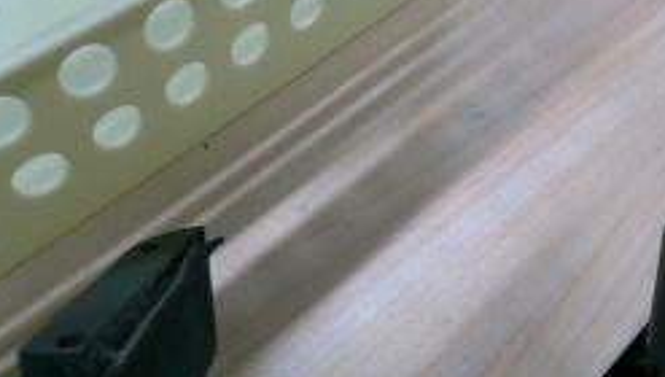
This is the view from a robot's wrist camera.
Going by depth from the camera, is the perforated basket at (x=87, y=65) the nearer one relative to the spot at pixel (x=219, y=79)? Answer yes or no.
Answer: Yes.
Check if the spot at pixel (x=391, y=17) is closer to camera than the spot at pixel (x=189, y=135). Answer yes or no.
Answer: No.
Find the depth of the spot at pixel (x=612, y=44). A rough figure will do.
Answer: 152 mm.
Out of the spot at pixel (x=364, y=302) and the spot at pixel (x=537, y=109), which one is the farther away?
Answer: The spot at pixel (x=537, y=109).
Estimate depth: the spot at pixel (x=152, y=144). A rough figure will do.
Answer: 121 mm.
